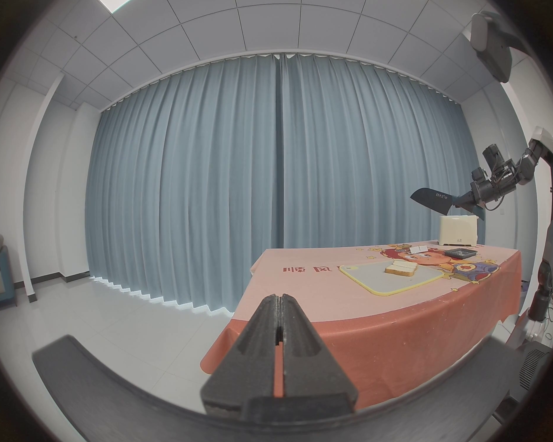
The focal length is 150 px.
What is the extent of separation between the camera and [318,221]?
124.2 centimetres

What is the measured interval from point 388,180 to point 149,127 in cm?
250.9

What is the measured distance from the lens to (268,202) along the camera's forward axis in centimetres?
120.2

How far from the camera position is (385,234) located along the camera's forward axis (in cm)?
120.3

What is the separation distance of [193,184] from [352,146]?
146.1 centimetres

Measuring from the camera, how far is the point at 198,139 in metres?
1.211

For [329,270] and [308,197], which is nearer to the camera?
[329,270]

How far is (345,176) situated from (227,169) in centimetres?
100.4

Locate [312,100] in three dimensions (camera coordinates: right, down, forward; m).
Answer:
(0.338, -1.133, 1.177)

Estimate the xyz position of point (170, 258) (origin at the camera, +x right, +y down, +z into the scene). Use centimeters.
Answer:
(-103.3, 36.7, 128.6)

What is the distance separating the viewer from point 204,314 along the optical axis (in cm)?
125.9

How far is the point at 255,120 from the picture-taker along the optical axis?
118.6cm

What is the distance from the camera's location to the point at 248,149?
1192mm

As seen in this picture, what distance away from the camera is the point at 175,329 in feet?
3.179

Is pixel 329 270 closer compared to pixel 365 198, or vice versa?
pixel 329 270

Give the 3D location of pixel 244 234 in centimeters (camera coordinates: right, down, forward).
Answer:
(-26.5, 11.4, 124.4)

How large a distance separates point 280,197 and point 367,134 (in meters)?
1.010

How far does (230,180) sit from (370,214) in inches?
48.91

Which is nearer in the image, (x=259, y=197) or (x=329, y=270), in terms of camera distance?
(x=329, y=270)

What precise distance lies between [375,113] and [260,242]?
1.666 meters

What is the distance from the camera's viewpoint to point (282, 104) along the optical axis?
3.761 feet
